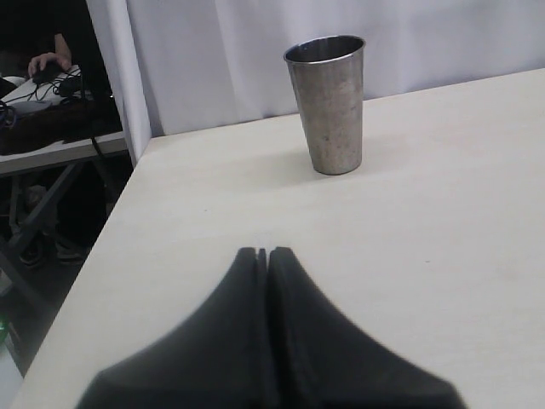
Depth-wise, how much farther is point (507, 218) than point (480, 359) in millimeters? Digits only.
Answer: 106
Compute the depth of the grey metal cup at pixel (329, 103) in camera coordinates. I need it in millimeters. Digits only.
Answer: 453
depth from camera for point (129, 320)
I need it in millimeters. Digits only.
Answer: 371
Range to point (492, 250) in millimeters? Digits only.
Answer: 357
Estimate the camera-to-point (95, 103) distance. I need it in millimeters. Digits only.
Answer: 834
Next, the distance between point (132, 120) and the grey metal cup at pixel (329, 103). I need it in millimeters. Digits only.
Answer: 346
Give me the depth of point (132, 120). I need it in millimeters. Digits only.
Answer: 657
